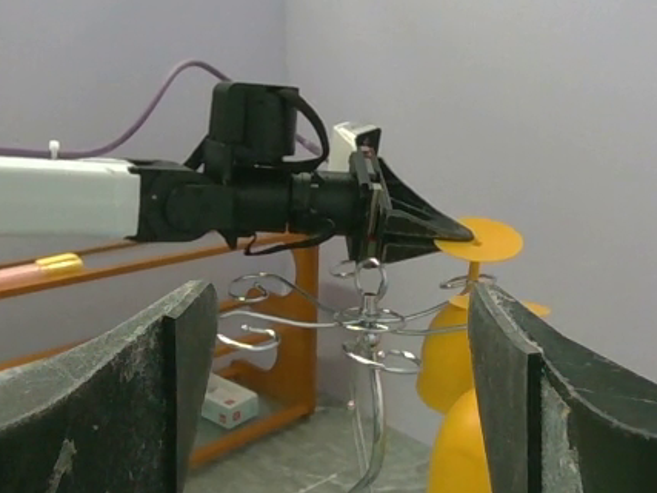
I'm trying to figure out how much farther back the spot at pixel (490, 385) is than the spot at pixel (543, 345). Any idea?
2.2cm

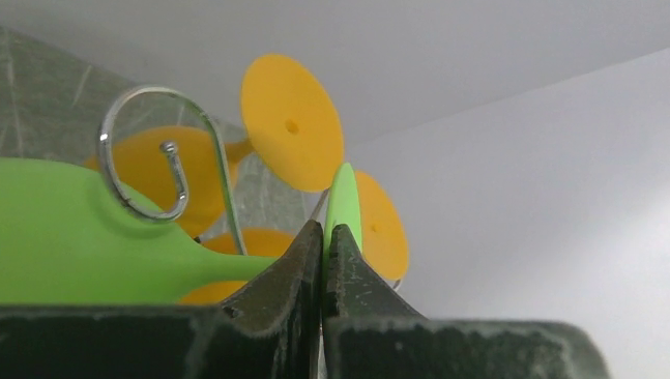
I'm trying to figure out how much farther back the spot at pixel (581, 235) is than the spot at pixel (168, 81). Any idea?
12.8cm

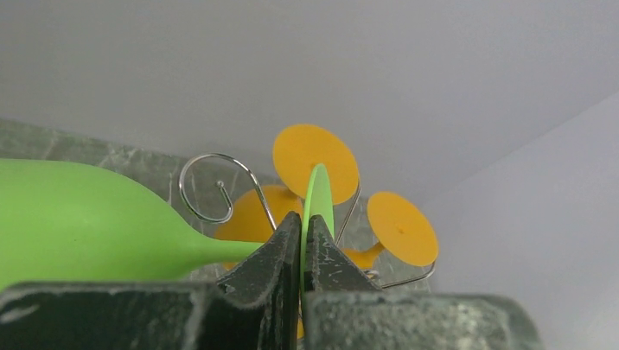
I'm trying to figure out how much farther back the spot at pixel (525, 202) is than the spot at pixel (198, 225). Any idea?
19.0cm

